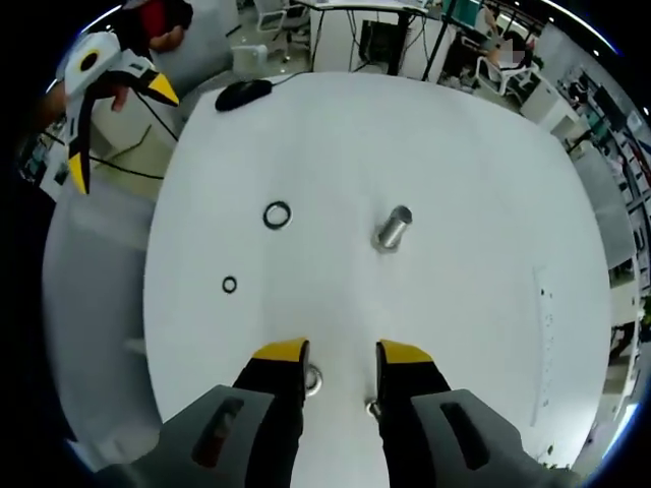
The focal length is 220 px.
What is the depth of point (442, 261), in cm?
22.7
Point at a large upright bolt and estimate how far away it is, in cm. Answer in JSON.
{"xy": [392, 229], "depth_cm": 18.3}
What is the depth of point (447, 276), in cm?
22.2
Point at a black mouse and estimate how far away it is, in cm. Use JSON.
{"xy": [242, 94], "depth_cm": 27.7}
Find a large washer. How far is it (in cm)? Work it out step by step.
Location: (277, 214)
Edge pixels: (262, 215), (291, 215)
Span in the image = 291 - 262 = 29 px
Actual span ~ 3.3 cm
Depth = focal length * actual span / span in the image = 220 * 3.3 / 29 = 25.0 cm
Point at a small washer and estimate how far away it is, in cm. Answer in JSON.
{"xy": [231, 286], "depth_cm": 20.9}
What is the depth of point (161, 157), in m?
1.076
